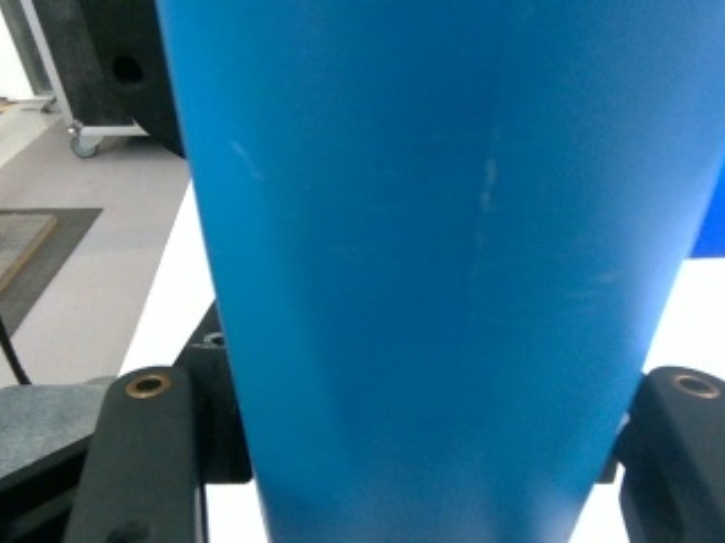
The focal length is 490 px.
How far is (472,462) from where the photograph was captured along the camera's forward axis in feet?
0.202

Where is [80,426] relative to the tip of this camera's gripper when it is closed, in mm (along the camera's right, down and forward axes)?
(-183, 90, 190)

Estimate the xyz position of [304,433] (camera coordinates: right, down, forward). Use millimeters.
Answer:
(-7, 20, 61)

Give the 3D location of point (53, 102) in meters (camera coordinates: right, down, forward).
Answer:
(-1.534, -0.837, 2.360)

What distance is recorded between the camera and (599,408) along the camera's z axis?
6.2cm

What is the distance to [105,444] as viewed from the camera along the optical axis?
6.0 centimetres

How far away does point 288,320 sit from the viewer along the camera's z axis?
0.052 meters

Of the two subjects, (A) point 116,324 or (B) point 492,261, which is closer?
(B) point 492,261

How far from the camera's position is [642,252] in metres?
0.049

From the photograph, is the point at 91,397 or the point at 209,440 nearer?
the point at 209,440

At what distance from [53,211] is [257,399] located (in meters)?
1.813

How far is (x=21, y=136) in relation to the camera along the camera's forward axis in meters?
2.029

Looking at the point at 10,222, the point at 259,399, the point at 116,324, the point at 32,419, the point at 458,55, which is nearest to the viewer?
the point at 458,55

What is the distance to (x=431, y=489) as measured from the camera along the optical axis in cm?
6.4

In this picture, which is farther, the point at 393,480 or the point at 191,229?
the point at 191,229

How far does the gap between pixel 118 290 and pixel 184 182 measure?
0.594 m

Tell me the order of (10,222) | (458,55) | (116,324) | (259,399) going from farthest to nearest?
1. (10,222)
2. (116,324)
3. (259,399)
4. (458,55)

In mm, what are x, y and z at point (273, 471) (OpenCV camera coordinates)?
(-13, 28, 69)

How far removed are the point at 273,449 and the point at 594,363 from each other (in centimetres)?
4.2

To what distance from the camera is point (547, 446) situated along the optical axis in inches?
2.45

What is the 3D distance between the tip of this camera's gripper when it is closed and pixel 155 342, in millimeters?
164

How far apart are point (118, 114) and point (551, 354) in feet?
6.703

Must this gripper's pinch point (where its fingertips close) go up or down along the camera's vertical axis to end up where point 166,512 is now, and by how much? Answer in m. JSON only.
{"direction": "down", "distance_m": 0.017}

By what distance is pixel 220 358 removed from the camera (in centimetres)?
8.9

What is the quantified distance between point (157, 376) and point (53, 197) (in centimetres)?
188.1

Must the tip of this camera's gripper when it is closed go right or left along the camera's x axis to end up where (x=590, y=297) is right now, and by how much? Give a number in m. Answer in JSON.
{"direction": "right", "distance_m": 0.018}
